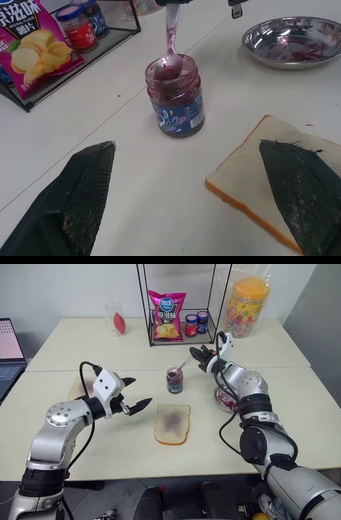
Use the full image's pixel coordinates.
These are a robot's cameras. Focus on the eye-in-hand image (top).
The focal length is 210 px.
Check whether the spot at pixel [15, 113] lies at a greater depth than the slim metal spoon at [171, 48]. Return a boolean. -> true
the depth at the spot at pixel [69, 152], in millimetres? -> Looks like 281mm.
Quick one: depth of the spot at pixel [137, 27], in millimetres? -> It's roughly 505mm from the lens.
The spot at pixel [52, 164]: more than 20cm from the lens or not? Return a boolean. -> true
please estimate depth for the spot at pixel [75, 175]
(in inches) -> I'd say 2.6in.
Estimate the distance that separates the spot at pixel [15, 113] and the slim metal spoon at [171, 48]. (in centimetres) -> The distance is about 33.0cm.
